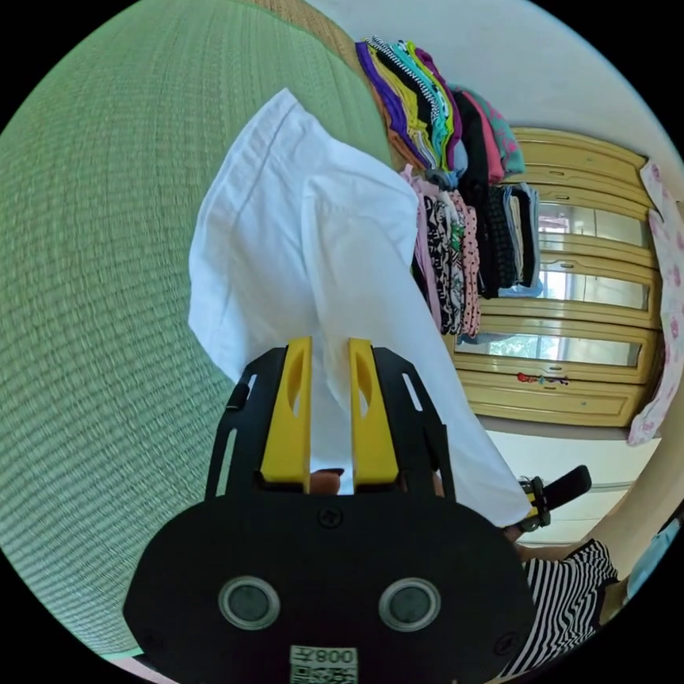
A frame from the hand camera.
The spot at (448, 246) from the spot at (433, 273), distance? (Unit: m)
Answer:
They're about 0.068m apart.
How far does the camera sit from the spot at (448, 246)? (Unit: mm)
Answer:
About 426mm from the camera.
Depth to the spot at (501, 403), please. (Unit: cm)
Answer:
Roughly 122.3cm from the viewpoint.
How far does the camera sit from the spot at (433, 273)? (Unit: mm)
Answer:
It's about 462mm away.
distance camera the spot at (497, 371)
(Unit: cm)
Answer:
About 116.3cm.
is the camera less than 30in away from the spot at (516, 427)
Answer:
no
